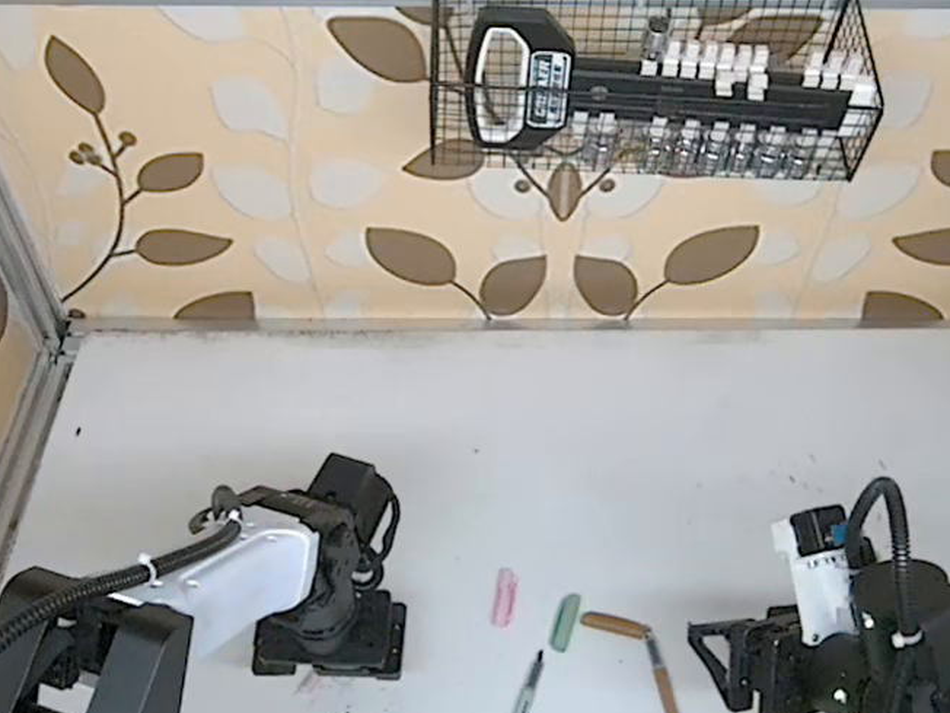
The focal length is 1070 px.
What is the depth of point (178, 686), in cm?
51.8
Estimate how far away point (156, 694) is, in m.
0.495
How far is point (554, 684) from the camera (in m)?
0.949
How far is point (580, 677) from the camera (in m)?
0.951
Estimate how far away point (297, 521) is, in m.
0.689
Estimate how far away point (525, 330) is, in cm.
126.5
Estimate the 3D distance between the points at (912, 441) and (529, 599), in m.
0.430
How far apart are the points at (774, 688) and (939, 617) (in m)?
0.149
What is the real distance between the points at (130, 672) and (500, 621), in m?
0.491
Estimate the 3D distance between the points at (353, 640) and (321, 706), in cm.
12.1
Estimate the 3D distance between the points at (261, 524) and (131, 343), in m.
0.630
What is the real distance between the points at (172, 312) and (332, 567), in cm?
65.2
